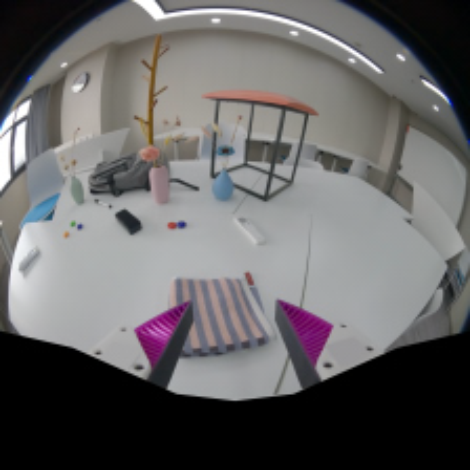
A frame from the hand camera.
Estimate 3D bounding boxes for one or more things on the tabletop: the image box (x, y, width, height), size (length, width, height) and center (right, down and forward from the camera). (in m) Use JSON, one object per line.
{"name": "striped cloth", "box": [170, 279, 105, 78], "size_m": [0.197, 0.178, 0.031], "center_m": [-0.034, 0.169, 0.364]}

